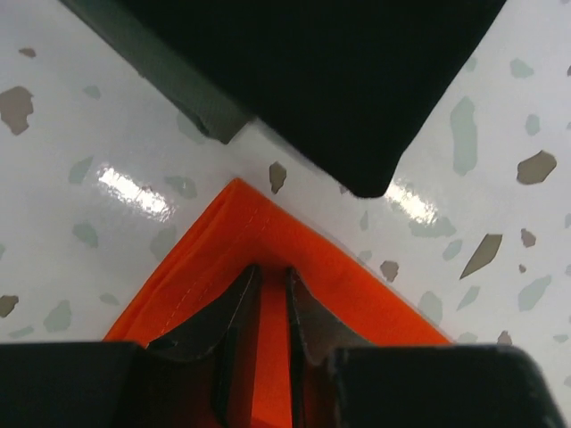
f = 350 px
**Estimate the left/right move needed to align the gripper with the orange cloth at 243,229. Report lengths in m. No need to be exact.**
Should be 0.01 m left.

**Checking: how far is the orange cloth at 243,229 from my camera right now in m? No need to be exact.**
Maybe 0.14 m.

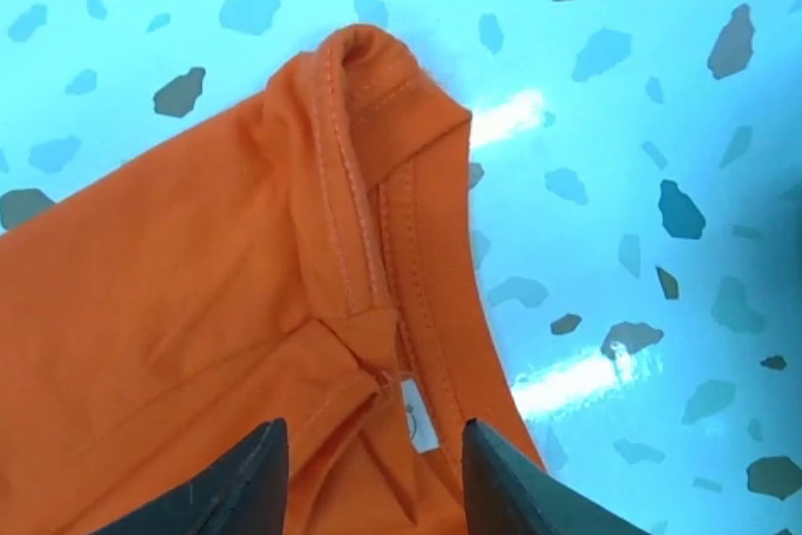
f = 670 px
**Estimate the left/right move needed to align the gripper with the orange cloth at 269,267. Report lengths in m. No need to be exact.**
Should be 0.03 m left.

**Checking: how far is the orange cloth at 269,267 from my camera right now in m? No need to be exact.**
Maybe 0.21 m.

